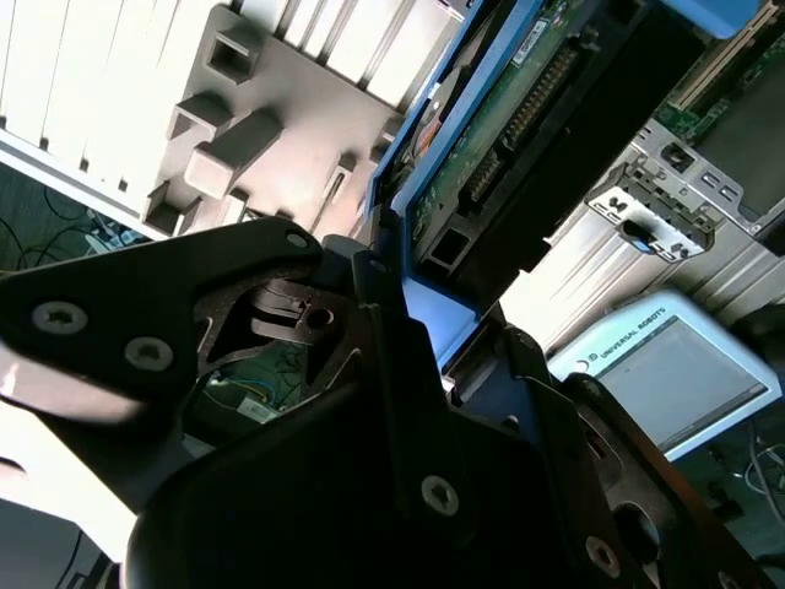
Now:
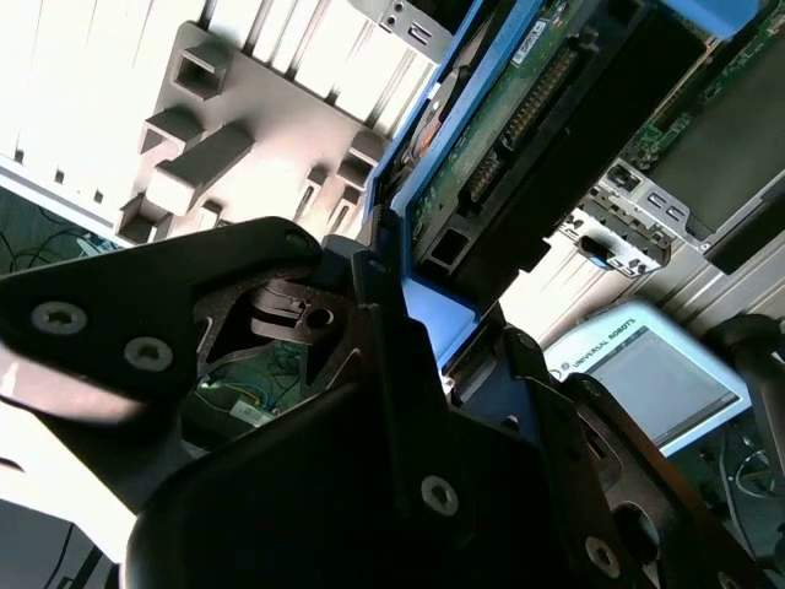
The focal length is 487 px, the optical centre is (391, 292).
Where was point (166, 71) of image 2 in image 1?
[196, 56]
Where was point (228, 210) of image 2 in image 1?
[255, 198]
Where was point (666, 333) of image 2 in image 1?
[696, 322]
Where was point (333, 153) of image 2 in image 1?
[363, 140]
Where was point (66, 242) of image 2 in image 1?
[75, 238]
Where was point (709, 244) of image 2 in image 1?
[760, 226]
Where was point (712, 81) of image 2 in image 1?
[751, 65]
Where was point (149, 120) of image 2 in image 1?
[179, 105]
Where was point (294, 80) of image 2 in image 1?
[326, 65]
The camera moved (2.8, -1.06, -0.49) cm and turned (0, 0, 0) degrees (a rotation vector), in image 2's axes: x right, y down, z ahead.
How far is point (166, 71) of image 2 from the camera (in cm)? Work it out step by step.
Same point in image 1: (196, 56)
Lens distortion: small
Without the rotation = (196, 56) rotated by (0, 0, 0) degrees = (196, 56)
Parallax in x = 196 - 166 = 30 px
Pixels from centre = 196 - 391 = -195 px
Depth = (focal length · move right - pixels from centre · move ahead) / parallax = (487 · 2.8 - (-195) · (-0.49)) / 30 = (1363.6 - 95.55) / 30 = 1268.05 / 30 = 42.3 cm
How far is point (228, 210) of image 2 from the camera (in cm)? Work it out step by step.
Same point in image 1: (255, 198)
Lens distortion: small
Without the rotation = (255, 198) rotated by (0, 0, 0) degrees = (255, 198)
Parallax in x = 255 - 228 = 27 px
Pixels from centre = 255 - 391 = -136 px
Depth = (focal length · move right - pixels from centre · move ahead) / parallax = (487 · 2.8 - (-136) · (-0.49)) / 27 = (1363.6 - 66.64) / 27 = 1296.96 / 27 = 48.0 cm
